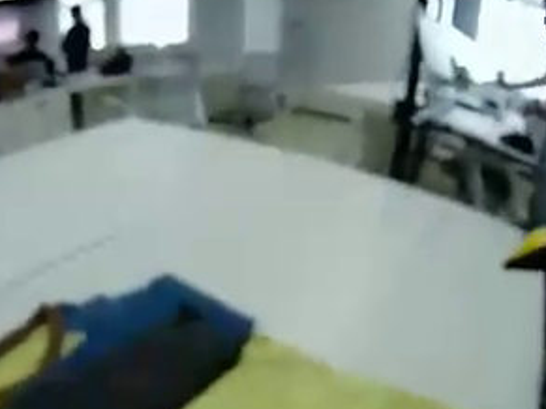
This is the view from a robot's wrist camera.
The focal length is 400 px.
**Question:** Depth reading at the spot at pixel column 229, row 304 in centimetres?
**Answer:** 41 centimetres

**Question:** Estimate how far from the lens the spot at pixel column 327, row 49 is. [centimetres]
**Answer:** 486 centimetres

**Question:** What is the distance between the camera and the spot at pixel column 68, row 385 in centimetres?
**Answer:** 28 centimetres

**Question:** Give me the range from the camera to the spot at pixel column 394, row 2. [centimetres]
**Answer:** 423 centimetres

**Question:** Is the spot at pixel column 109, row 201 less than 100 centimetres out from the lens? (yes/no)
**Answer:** Yes

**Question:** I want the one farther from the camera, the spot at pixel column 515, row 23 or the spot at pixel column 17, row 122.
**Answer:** The spot at pixel column 515, row 23

